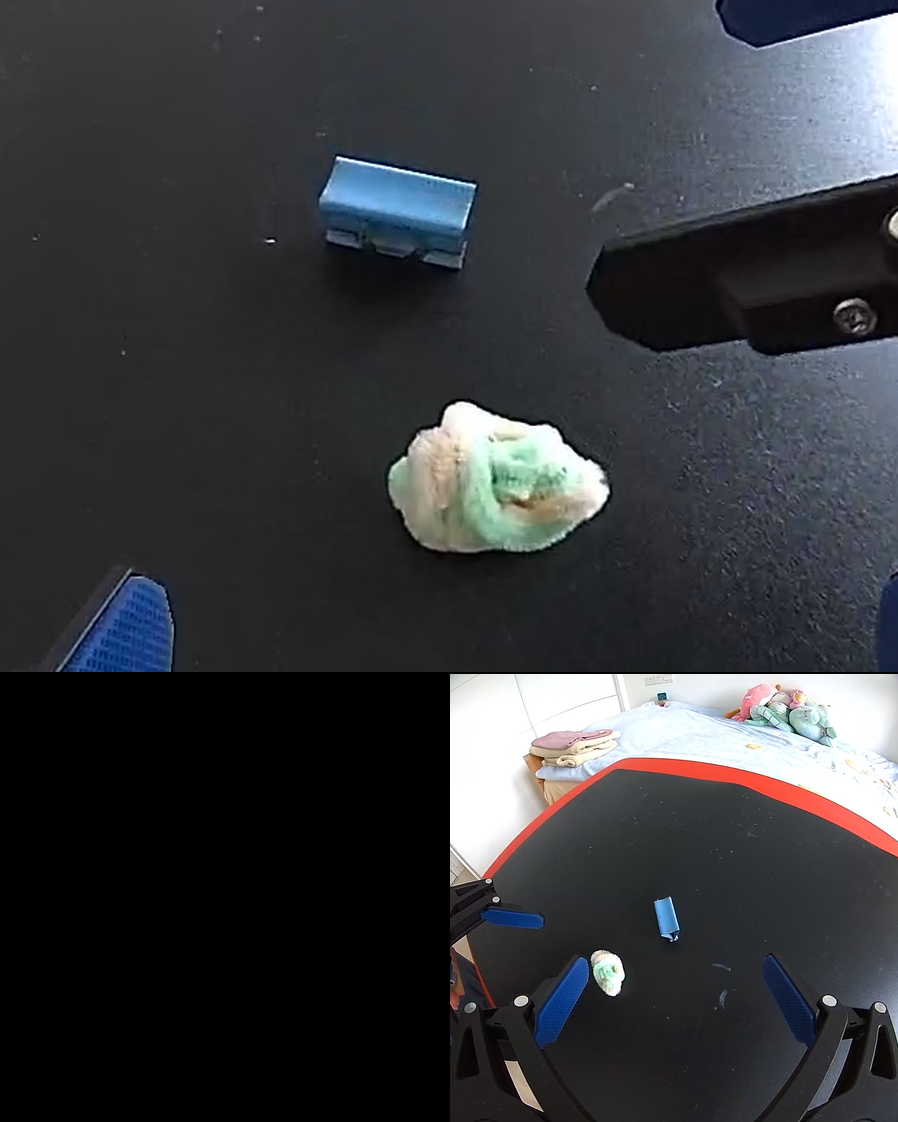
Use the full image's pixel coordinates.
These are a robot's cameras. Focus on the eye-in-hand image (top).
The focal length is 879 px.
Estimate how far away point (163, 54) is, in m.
0.23
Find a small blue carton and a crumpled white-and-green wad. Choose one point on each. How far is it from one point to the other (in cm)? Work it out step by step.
Small blue carton: at (396, 211), depth ≈ 18.1 cm
Crumpled white-and-green wad: at (496, 477), depth ≈ 15.2 cm
Difference in the image plane ≈ 5.5 cm
Depth difference = 18.1 − 15.2 = 2.9 cm
Distance = √(difference in the image plane² + depth difference²) = √(5.5² + 2.9²) = 6.2 cm
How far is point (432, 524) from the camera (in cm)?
15.2
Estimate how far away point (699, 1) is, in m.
0.28
